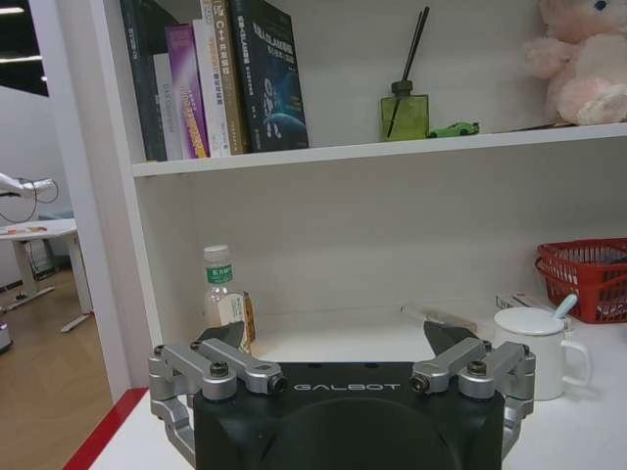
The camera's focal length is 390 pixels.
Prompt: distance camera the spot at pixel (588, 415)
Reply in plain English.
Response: Seen from the camera, the spot at pixel (588, 415) lies at a depth of 464 millimetres.

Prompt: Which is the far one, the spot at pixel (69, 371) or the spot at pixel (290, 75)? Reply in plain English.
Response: Of the two, the spot at pixel (69, 371) and the spot at pixel (290, 75), the farther is the spot at pixel (69, 371).

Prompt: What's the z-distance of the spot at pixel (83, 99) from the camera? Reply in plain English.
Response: The camera is separated from the spot at pixel (83, 99) by 780 millimetres.

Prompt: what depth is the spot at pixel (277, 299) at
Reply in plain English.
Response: From the viewpoint of this photo, the spot at pixel (277, 299) is 855 millimetres away.

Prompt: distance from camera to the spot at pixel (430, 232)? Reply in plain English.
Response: The camera is separated from the spot at pixel (430, 232) by 820 millimetres.

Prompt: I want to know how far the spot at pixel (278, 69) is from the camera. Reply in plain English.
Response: From where the picture was taken, the spot at pixel (278, 69) is about 671 millimetres away.

